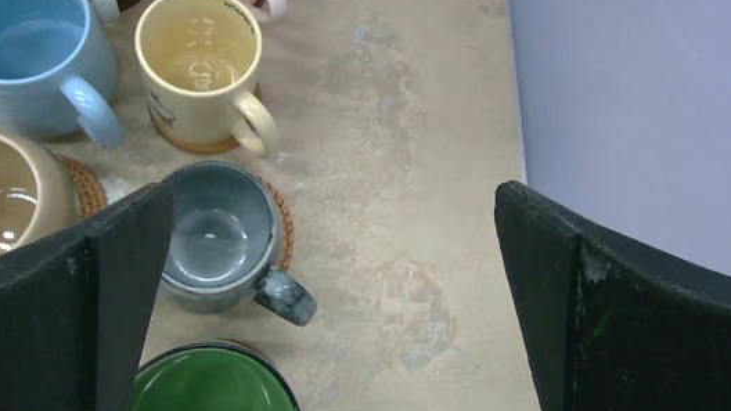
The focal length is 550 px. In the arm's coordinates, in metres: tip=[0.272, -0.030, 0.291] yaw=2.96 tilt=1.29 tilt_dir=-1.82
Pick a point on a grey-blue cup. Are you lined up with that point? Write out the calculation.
Grey-blue cup: pixel (227, 238)
Spot straight below the gripper: (269, 282)
Offset right in the picture ≈ -0.026 m
Offset up in the picture ≈ 0.039 m
Picture right, in the arm's axes = (cos(yaw), sin(yaw)) = (cos(2.96), sin(2.96)) = (-0.984, 0.181)
Picture up, in the arm's axes = (-sin(yaw), cos(yaw)) = (-0.181, -0.984)
Move = offset right × picture right + offset up × picture up = -0.026 × (-0.984, 0.181) + 0.039 × (-0.181, -0.984) = (0.019, -0.043) m
Goal = tip + move = (0.272, -0.030) + (0.019, -0.043) = (0.291, -0.073) m
Length of the move = √(0.019² + (-0.043)²) = 0.047 m
Lined up (within 0.02 m)? 0.047 ≥ 0.02, so no
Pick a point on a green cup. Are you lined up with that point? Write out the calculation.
Green cup: pixel (212, 400)
Spot straight below the gripper: (269, 282)
Offset right in the picture ≈ -0.029 m
Offset up in the picture ≈ -0.063 m
Picture right, in the arm's axes = (cos(yaw), sin(yaw)) = (cos(2.96), sin(2.96)) = (-0.984, 0.181)
Picture up, in the arm's axes = (-sin(yaw), cos(yaw)) = (-0.181, -0.984)
Move = offset right × picture right + offset up × picture up = -0.029 × (-0.984, 0.181) + (-0.063) × (-0.181, -0.984) = (0.040, 0.057) m
Goal = tip + move = (0.272, -0.030) + (0.040, 0.057) = (0.312, 0.027) m
Length of the move = √(0.040² + 0.057²) = 0.070 m
Lined up (within 0.02 m)? 0.070 ≥ 0.02, so no
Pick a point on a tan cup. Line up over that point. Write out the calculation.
Tan cup: pixel (197, 38)
Spot straight below the gripper: (269, 282)
Offset right in the picture ≈ -0.060 m
Offset up in the picture ≈ 0.182 m
Picture right, in the arm's axes = (cos(yaw), sin(yaw)) = (cos(2.96), sin(2.96)) = (-0.984, 0.181)
Picture up, in the arm's axes = (-sin(yaw), cos(yaw)) = (-0.181, -0.984)
Move = offset right × picture right + offset up × picture up = -0.060 × (-0.984, 0.181) + 0.182 × (-0.181, -0.984) = (0.026, -0.190) m
Goal = tip + move = (0.272, -0.030) + (0.026, -0.190) = (0.298, -0.220) m
Length of the move = √(0.026² + (-0.190)²) = 0.192 m
Lined up before the move (within 0.02 m)? 0.192 ≥ 0.02, so no
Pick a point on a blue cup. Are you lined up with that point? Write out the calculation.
Blue cup: pixel (21, 40)
Spot straight below the gripper: (269, 282)
Offset right in the picture ≈ -0.193 m
Offset up in the picture ≈ 0.182 m
Picture right, in the arm's axes = (cos(yaw), sin(yaw)) = (cos(2.96), sin(2.96)) = (-0.984, 0.181)
Picture up, in the arm's axes = (-sin(yaw), cos(yaw)) = (-0.181, -0.984)
Move = offset right × picture right + offset up × picture up = -0.193 × (-0.984, 0.181) + 0.182 × (-0.181, -0.984) = (0.157, -0.214) m
Goal = tip + move = (0.272, -0.030) + (0.157, -0.214) = (0.429, -0.244) m
Length of the move = √(0.157² + (-0.214)²) = 0.265 m
Lined up (within 0.02 m)? 0.265 ≥ 0.02, so no
